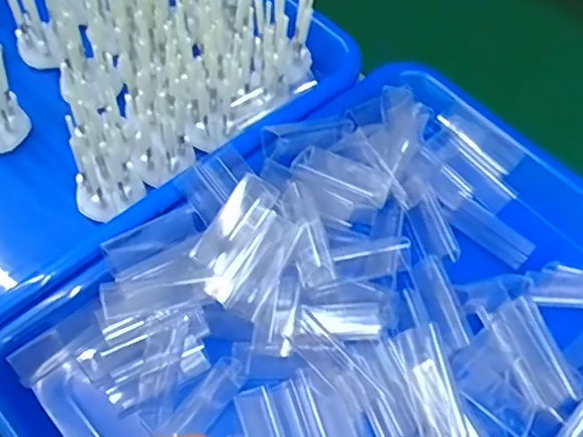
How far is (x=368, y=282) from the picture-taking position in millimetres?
323

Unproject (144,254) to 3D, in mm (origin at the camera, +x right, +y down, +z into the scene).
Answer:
(-75, 19, 297)

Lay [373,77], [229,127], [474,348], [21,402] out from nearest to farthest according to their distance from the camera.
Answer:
[21,402], [474,348], [229,127], [373,77]

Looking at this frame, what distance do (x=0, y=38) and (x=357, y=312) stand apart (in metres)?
0.283

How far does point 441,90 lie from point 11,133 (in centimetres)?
26.4

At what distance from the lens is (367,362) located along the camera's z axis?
300 mm

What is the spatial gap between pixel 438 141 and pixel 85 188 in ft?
0.696

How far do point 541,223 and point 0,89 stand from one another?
1.085ft

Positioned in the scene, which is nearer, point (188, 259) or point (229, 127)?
point (188, 259)

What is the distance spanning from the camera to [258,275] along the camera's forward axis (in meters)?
0.308

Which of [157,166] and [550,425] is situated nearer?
[550,425]

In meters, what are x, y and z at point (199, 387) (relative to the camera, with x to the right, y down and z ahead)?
(-0.046, 0.085, 0.288)

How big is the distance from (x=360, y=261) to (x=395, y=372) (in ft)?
0.204

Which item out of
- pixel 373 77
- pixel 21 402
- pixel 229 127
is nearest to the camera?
pixel 21 402

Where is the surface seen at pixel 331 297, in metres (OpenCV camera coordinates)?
(0.021, 0.042, 0.313)

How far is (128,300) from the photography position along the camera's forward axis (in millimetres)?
281

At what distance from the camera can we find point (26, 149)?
1.134ft

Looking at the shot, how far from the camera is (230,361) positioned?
11.63 inches

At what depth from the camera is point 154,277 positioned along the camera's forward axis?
29.0 cm

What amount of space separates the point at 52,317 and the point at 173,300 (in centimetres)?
6.0

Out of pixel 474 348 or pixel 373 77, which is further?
pixel 373 77

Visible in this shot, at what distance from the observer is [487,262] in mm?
355

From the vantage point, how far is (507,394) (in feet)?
1.025
